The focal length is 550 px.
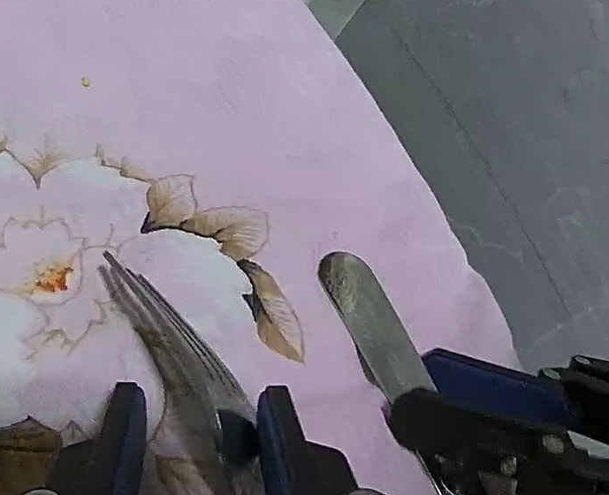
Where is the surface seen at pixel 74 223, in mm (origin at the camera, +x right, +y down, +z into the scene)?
(-62, -7, 139)

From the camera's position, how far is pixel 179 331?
139 mm

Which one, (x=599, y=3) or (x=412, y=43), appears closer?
(x=599, y=3)

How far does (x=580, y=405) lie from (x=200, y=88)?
0.18 meters

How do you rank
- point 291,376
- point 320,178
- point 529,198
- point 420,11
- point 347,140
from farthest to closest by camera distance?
point 420,11 → point 529,198 → point 347,140 → point 320,178 → point 291,376

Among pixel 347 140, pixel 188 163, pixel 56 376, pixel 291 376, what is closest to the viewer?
pixel 56 376

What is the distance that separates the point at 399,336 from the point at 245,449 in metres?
0.07

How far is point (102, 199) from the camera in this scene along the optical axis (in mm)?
149

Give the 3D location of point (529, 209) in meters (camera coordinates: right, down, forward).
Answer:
(0.304, -0.052, 0.687)

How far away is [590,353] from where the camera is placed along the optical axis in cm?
62.4

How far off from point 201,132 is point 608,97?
59.2 cm

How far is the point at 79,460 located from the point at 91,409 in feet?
0.09

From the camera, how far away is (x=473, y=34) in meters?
0.72

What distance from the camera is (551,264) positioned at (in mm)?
667

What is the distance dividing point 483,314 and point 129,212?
0.506ft

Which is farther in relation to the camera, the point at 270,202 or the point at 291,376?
the point at 270,202

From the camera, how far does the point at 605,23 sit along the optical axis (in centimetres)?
56.7

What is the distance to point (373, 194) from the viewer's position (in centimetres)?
22.9

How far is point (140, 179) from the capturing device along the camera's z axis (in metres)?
0.16

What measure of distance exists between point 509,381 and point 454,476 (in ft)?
0.13

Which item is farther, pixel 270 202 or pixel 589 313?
pixel 589 313

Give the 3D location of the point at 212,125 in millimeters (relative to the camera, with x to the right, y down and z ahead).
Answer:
(-33, -45, 195)

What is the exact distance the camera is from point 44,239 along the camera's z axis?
5.12 inches
